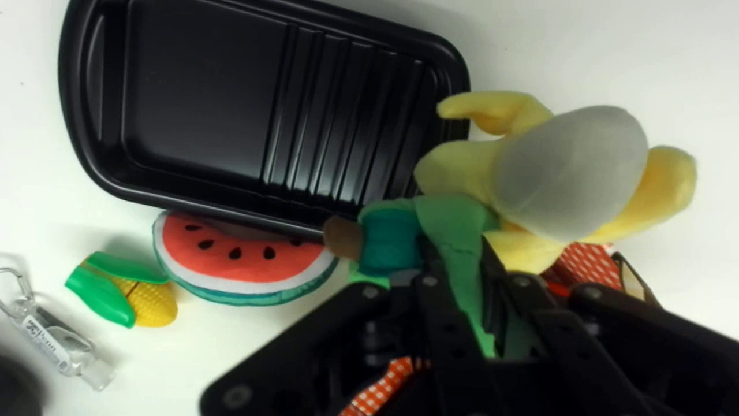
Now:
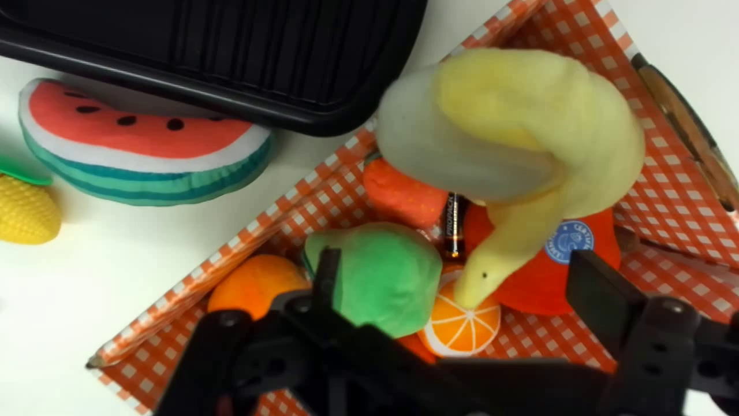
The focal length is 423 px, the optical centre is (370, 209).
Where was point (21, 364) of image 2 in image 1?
[143, 398]
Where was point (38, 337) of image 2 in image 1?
[156, 380]
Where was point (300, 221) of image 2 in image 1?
hidden
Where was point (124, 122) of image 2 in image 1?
[234, 255]
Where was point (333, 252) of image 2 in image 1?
on the gripper
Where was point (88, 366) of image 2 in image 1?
out of view
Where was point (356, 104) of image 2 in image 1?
hidden
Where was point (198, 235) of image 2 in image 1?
[277, 312]
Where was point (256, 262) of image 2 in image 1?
hidden
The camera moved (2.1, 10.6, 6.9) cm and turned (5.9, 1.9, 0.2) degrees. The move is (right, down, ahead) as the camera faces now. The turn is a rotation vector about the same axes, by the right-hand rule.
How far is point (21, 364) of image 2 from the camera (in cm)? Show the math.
Match in image 1: (143, 398)
Lens distortion: small
Corrected for the turn = (143, 398) rotated by (-5.9, -1.9, -0.2) degrees = (112, 458)
Parallax in y = 458 - 364 = 94 px
Pixels from centre = 458 - 209 = 249 px
Depth = (focal length × move down - pixels from centre × move ahead) / parallax = (423 × 10.6 - 249 × 6.9) / 94 = (4483.8 - 1718.1) / 94 = 2765.7 / 94 = 29.4 cm
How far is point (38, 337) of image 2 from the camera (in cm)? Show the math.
Match in image 1: (156, 380)
Lens distortion: small
Corrected for the turn = (156, 380) rotated by (-5.9, -1.9, -0.2) degrees = (128, 438)
Parallax in y = 438 - 337 = 101 px
Pixels from centre = 438 - 209 = 229 px
Depth = (focal length × move down - pixels from centre × move ahead) / parallax = (423 × 10.6 - 229 × 6.9) / 101 = (4483.8 - 1580.1) / 101 = 2903.7 / 101 = 28.7 cm
